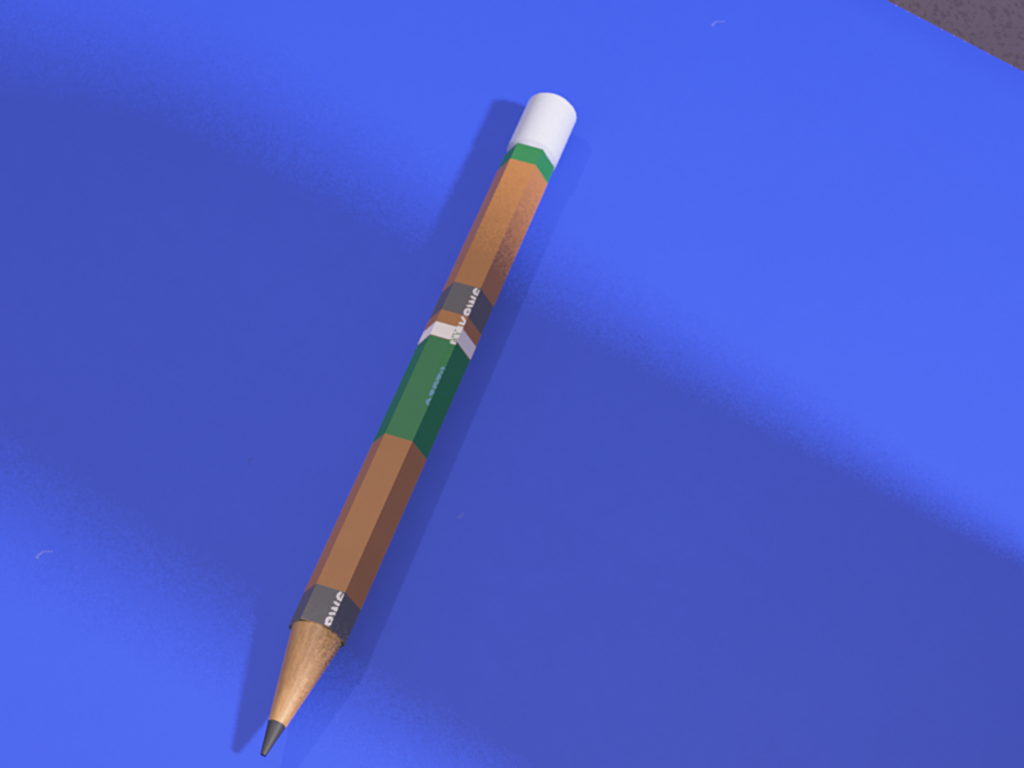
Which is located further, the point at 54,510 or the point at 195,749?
the point at 54,510

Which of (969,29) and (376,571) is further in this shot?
(969,29)

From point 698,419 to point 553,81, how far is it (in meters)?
0.08

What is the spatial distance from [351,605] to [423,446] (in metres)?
0.03

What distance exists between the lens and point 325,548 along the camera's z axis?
334mm

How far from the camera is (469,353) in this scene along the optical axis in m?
0.36

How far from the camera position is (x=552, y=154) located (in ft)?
1.25

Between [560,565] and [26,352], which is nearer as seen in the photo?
[560,565]

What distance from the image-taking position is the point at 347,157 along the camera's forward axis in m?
0.39

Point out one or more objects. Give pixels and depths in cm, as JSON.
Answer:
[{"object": "pencil", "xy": [418, 408], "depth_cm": 34.6}]

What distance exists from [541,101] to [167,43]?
77 millimetres

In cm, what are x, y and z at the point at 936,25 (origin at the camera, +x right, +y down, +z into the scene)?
(8.4, -7.1, 41.1)

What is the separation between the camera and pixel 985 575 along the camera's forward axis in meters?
0.34

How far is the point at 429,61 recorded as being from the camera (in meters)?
0.40

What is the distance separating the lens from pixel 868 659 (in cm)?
33.0

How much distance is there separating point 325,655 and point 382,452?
37mm

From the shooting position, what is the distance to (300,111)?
0.40 metres

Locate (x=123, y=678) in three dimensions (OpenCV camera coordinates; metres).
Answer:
(-0.061, 0.046, 0.326)
